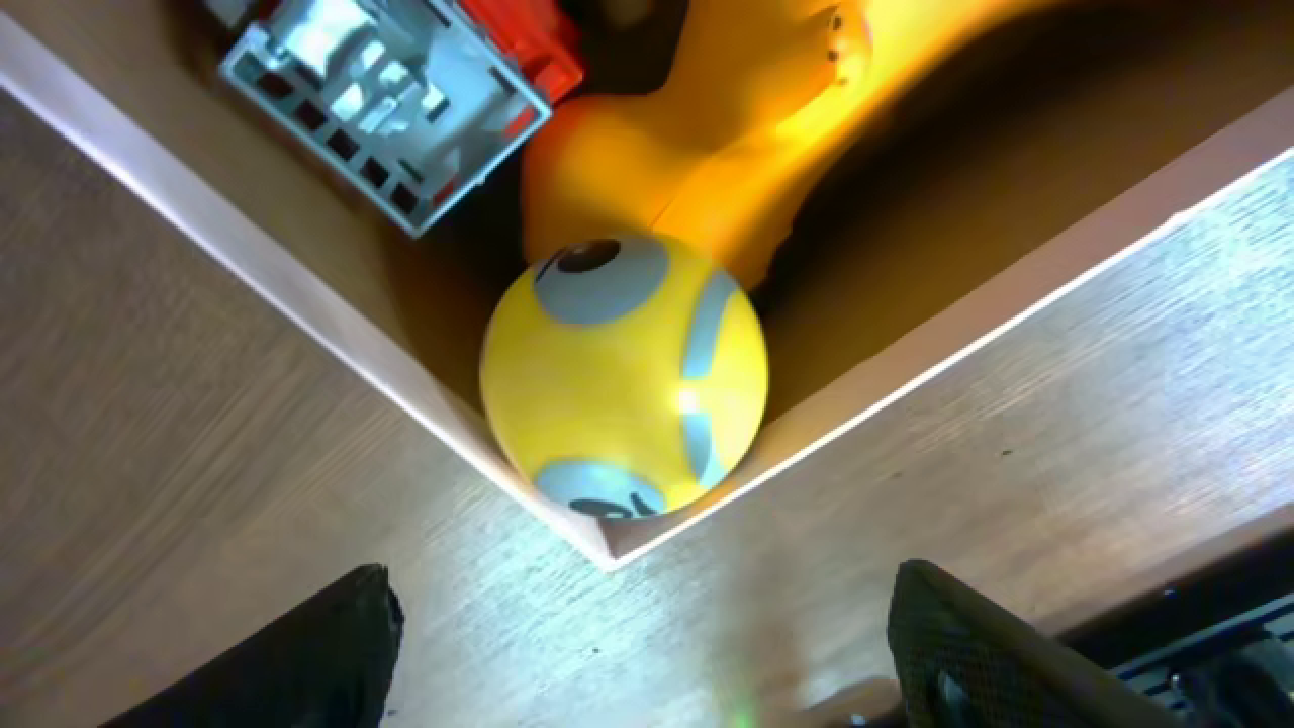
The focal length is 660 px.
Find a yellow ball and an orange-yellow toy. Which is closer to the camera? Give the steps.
Yellow ball: at (627, 356), depth: about 11.5 cm
Orange-yellow toy: at (690, 162), depth: about 14.1 cm
Compare the depths: 11.5 < 14.1
Answer: yellow ball
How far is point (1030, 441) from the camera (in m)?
0.259
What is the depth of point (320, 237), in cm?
13.2
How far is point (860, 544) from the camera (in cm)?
28.7
